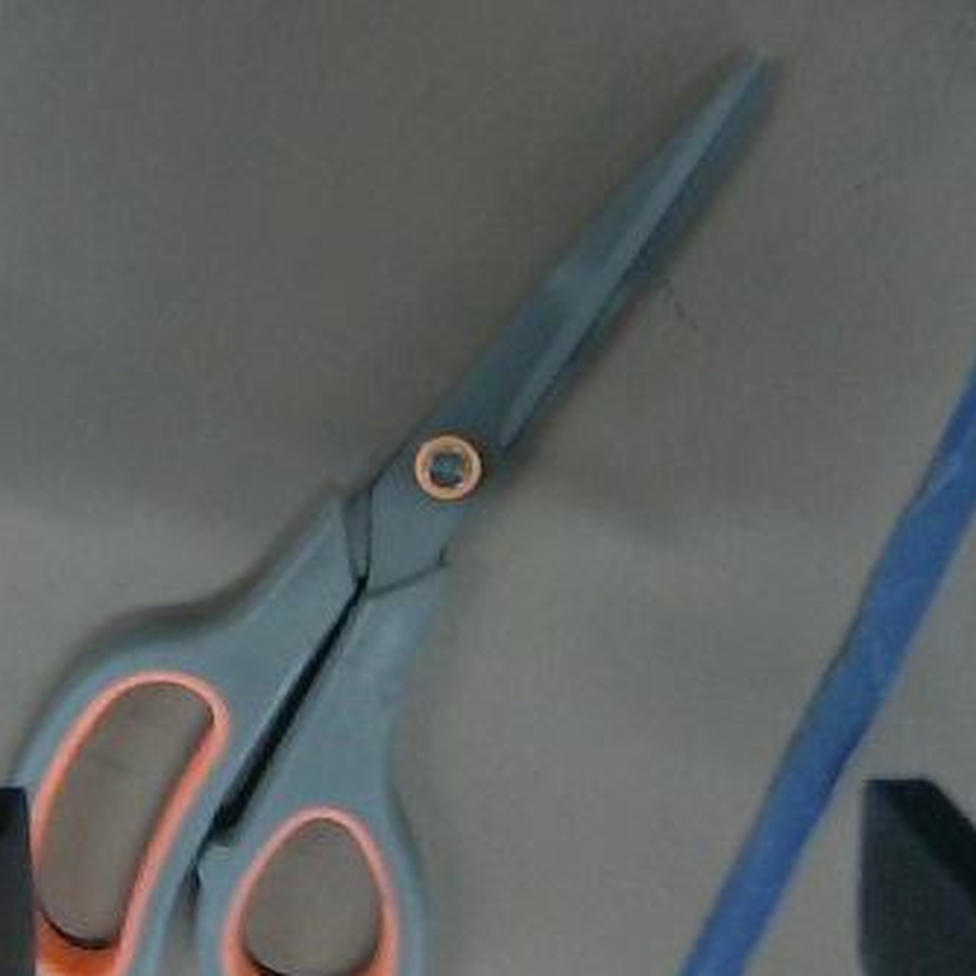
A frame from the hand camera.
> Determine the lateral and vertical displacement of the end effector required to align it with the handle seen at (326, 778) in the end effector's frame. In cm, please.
The gripper should go 1.3cm to the left and 2.7cm down.
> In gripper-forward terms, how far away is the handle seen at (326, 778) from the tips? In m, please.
About 0.071m, forward only.
